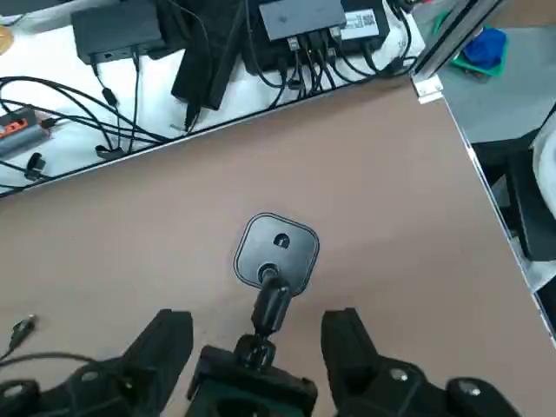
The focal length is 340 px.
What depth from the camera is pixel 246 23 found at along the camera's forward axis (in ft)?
1.880

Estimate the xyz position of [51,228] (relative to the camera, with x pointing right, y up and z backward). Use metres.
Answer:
(-0.376, -0.026, -0.547)

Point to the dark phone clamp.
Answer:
(252, 387)

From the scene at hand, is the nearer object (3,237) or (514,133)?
(3,237)

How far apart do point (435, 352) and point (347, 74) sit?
0.513 m

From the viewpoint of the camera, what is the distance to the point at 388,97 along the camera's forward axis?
24.36 inches

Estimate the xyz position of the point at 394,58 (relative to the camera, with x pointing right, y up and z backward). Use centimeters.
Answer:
(21.0, 28.2, -61.4)

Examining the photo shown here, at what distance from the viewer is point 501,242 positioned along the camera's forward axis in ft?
1.926

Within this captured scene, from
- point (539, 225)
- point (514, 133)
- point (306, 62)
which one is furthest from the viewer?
point (514, 133)

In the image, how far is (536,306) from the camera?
57.3 cm

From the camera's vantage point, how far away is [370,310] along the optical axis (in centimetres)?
55.6

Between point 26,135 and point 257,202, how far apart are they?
1.303ft

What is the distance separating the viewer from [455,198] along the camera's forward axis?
1.953ft

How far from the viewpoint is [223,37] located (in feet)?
1.827

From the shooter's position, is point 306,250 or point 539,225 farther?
point 539,225

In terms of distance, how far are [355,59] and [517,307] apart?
52.8cm

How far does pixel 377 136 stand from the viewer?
0.605 metres

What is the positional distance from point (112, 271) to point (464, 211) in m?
0.608
